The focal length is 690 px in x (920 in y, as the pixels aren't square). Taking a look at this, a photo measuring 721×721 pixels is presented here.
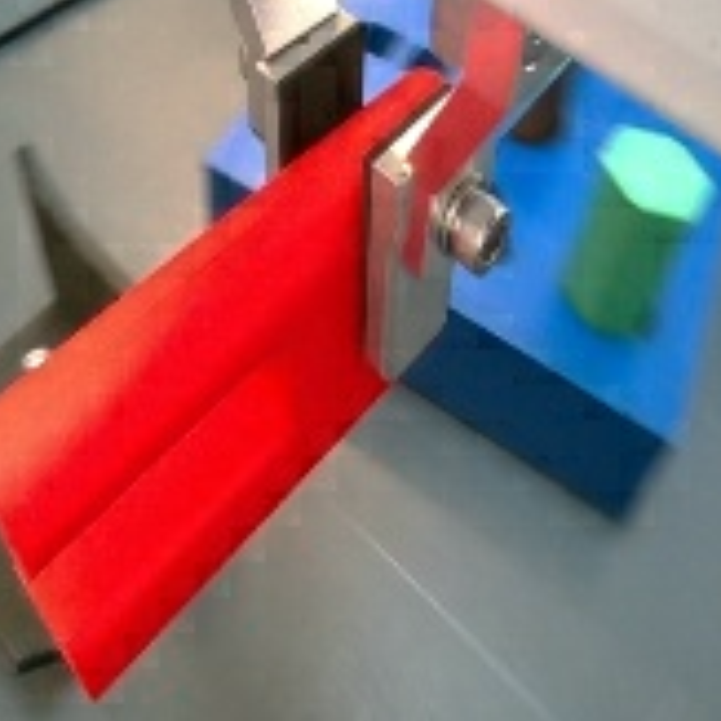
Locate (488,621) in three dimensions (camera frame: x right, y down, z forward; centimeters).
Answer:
(5.3, 8.2, 28.5)

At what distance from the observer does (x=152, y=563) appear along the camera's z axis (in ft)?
0.420

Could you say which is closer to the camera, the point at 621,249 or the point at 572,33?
the point at 572,33

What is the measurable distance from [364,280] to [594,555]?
20.9 centimetres

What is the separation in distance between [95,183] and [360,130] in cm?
28.9

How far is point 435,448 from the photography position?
0.324 meters

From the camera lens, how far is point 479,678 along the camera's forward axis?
0.273 metres

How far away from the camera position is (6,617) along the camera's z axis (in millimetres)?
230

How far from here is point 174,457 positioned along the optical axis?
132 millimetres

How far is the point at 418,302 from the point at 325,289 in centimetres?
2.2

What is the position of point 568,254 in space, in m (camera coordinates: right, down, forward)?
(0.092, -0.035, 0.316)

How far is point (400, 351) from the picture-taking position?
151mm

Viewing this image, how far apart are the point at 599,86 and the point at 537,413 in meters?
0.165

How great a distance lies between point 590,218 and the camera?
11.49 inches

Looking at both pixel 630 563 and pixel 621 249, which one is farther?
pixel 630 563

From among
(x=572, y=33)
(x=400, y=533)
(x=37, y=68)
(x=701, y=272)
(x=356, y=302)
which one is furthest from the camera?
(x=37, y=68)

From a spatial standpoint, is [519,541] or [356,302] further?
[519,541]

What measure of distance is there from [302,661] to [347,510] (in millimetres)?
56

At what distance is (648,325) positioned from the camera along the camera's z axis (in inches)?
12.10

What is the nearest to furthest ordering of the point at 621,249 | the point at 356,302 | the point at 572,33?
the point at 572,33 < the point at 356,302 < the point at 621,249

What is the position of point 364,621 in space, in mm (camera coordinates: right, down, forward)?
(2, 80, 279)

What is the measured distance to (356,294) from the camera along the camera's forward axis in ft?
0.467

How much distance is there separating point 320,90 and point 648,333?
8.24 inches
